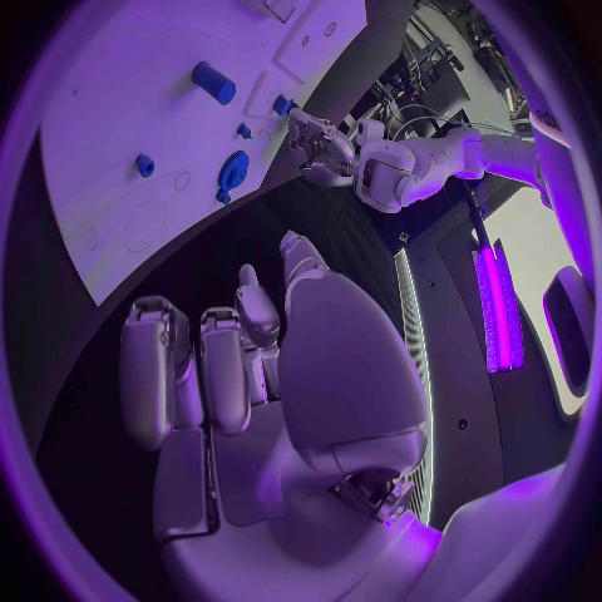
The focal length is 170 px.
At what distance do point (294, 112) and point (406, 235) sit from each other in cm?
281.1

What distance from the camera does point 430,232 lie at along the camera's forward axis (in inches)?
81.07

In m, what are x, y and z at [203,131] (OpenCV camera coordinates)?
(-0.098, -0.143, 0.127)

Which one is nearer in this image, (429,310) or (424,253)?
(429,310)

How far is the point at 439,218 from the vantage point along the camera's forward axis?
6.684 ft

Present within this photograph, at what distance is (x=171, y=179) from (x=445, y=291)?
214.6 centimetres

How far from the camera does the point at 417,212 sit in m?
2.155

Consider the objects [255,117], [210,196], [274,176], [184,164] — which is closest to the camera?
[184,164]

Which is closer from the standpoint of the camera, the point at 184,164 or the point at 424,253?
the point at 184,164

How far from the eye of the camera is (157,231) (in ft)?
0.555

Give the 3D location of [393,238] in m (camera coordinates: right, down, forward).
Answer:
(1.545, -0.795, 2.386)

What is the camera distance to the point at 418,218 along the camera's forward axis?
218.0cm

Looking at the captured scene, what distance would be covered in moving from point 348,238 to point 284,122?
1431mm

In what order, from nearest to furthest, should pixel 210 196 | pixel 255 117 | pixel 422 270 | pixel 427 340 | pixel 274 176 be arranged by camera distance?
1. pixel 255 117
2. pixel 210 196
3. pixel 274 176
4. pixel 427 340
5. pixel 422 270

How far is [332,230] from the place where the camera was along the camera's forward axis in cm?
140.5

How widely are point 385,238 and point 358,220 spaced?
76.6 centimetres

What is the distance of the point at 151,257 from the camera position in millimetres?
192

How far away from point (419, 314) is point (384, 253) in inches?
36.86

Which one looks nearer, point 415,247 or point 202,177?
point 202,177

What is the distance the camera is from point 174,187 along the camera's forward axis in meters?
0.153

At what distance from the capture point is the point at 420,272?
6.119 ft

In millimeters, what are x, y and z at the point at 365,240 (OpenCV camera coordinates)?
(827, -584, 1886)

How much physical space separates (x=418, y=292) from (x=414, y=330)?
0.461 m
